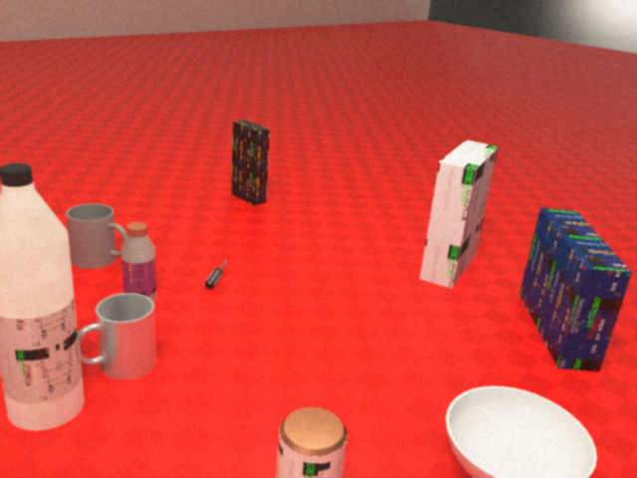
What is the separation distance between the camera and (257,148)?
1.36 metres

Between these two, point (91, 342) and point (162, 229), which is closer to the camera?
point (91, 342)

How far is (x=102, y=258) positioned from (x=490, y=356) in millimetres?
672

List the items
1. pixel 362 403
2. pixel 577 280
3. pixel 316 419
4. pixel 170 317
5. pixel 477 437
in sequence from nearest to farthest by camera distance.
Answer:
pixel 316 419, pixel 477 437, pixel 362 403, pixel 577 280, pixel 170 317

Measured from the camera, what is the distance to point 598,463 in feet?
2.52

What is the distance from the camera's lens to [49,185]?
4.695 feet

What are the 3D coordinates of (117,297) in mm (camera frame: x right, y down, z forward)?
(-274, 80, 861)

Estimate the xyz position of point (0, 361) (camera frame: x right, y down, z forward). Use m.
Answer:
(-0.362, 0.140, 0.716)

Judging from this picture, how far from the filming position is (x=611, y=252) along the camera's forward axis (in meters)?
0.92

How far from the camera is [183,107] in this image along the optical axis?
7.125 ft

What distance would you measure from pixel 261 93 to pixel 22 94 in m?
0.85

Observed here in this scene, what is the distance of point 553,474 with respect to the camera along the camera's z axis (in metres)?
0.73

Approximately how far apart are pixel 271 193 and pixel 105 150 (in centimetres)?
51.2

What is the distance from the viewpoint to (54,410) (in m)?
0.74

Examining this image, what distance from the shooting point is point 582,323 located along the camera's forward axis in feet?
2.97

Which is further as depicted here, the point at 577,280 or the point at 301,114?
the point at 301,114

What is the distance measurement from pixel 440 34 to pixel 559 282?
4183mm

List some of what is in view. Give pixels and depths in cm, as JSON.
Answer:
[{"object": "bottle", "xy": [36, 309], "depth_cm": 67.8}, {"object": "mug", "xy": [93, 236], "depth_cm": 107.6}]
